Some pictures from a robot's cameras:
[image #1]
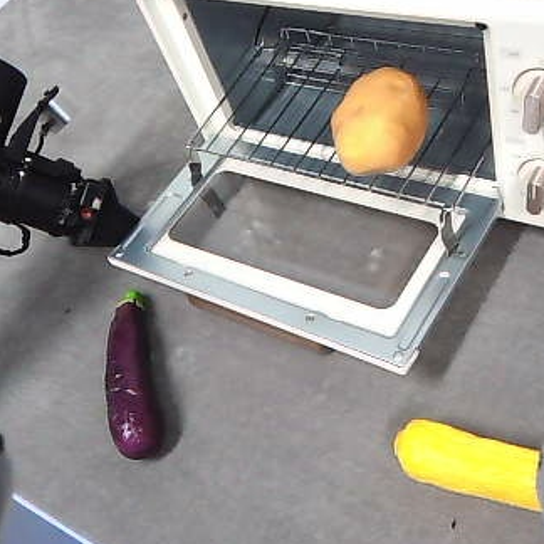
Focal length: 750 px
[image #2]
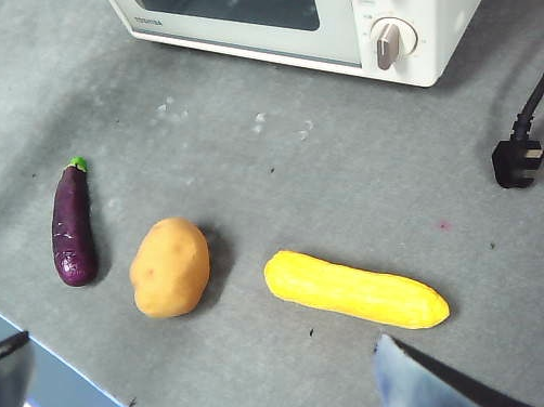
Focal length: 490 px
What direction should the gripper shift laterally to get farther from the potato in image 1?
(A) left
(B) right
A
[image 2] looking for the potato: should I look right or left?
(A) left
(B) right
A
